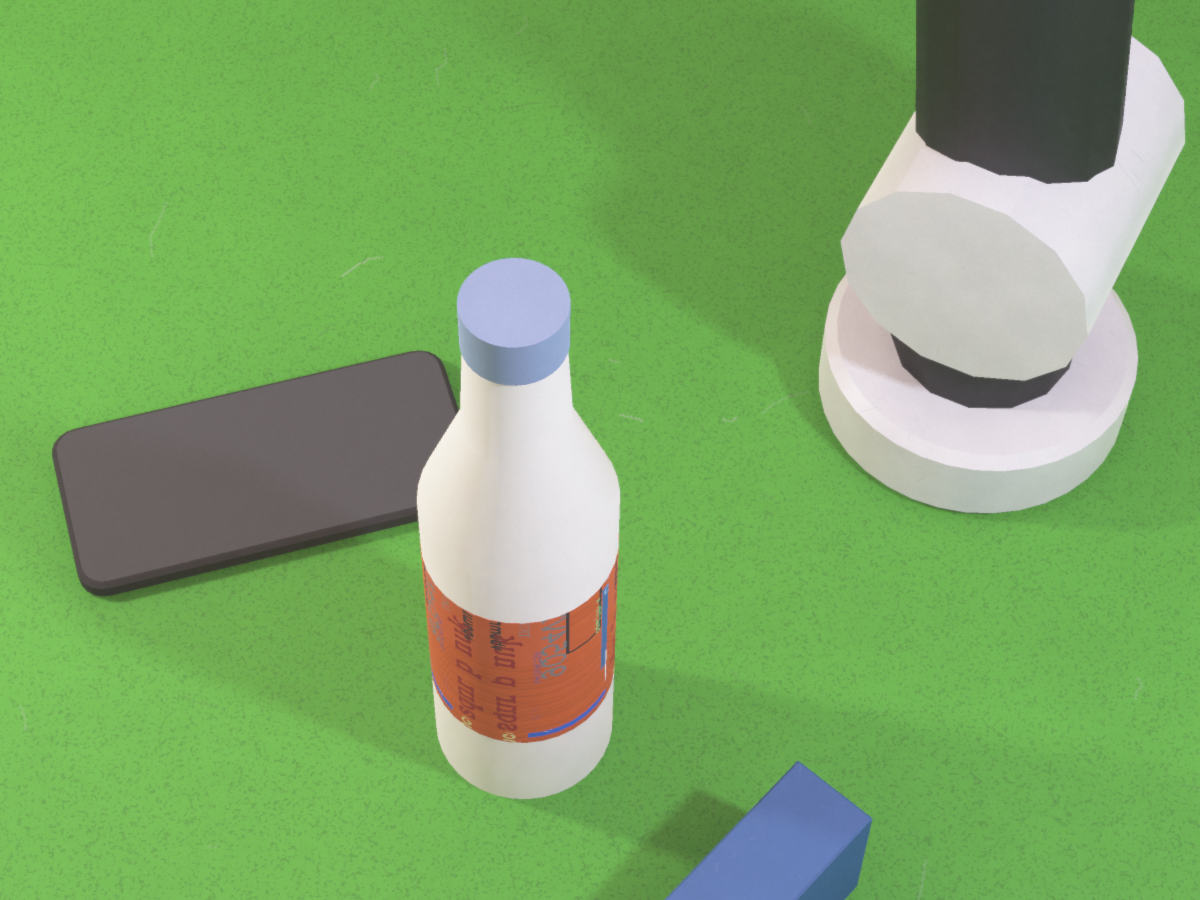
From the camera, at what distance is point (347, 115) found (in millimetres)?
1009

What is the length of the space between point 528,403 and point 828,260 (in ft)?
1.040

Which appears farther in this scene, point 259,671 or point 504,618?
point 259,671

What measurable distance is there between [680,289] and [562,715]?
0.735 ft

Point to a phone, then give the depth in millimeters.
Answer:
(251, 472), 901 millimeters

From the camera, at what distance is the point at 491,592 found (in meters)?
0.731

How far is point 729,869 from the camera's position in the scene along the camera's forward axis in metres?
0.768

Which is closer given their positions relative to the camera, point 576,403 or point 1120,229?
point 1120,229

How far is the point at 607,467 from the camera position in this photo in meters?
0.735

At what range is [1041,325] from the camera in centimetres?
81.3

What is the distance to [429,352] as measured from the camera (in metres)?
0.934

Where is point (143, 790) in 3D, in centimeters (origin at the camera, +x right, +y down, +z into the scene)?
(-15.2, 11.4, 83.8)

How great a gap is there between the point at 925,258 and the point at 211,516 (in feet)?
0.882

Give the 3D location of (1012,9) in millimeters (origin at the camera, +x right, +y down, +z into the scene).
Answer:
(121, -129, 734)

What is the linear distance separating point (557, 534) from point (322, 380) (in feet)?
0.758

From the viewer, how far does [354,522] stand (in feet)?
2.919

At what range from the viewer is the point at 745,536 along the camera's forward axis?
898 millimetres

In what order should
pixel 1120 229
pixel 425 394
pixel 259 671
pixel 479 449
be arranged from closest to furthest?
pixel 479 449, pixel 1120 229, pixel 259 671, pixel 425 394
